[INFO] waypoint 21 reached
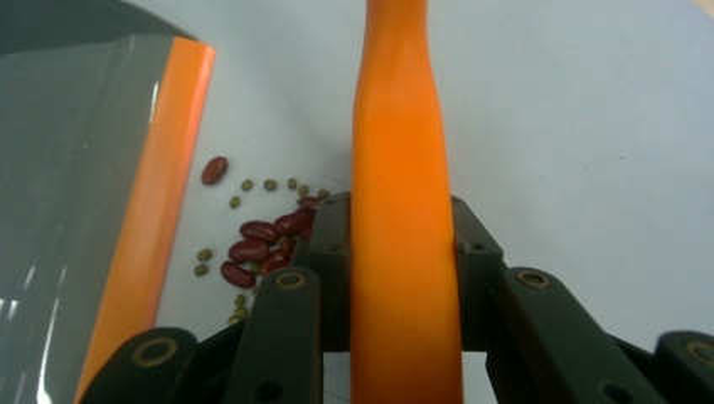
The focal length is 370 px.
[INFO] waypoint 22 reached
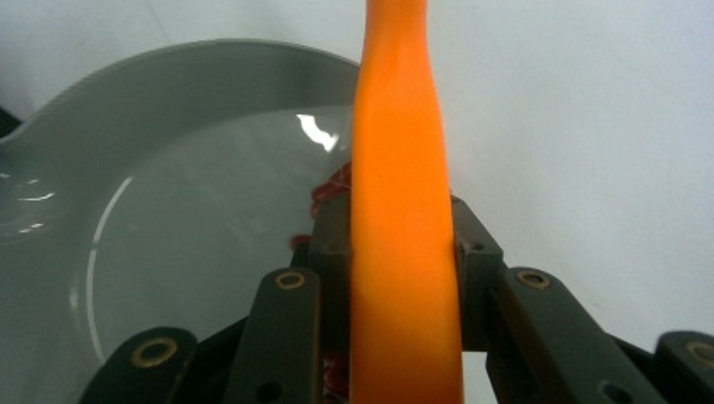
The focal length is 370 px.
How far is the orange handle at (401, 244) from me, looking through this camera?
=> 0.080 metres
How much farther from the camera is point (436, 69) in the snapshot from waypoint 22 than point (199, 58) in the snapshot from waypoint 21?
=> 0.025 metres
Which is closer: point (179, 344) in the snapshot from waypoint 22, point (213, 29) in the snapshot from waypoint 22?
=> Point (179, 344) in the snapshot from waypoint 22
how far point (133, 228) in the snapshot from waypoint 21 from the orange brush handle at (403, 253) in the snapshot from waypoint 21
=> 0.108 metres
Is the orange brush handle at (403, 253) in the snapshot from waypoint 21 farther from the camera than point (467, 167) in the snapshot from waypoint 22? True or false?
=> False
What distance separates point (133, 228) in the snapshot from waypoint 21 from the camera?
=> 0.134 metres
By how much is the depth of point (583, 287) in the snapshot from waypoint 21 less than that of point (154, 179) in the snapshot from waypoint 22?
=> 0.022 metres
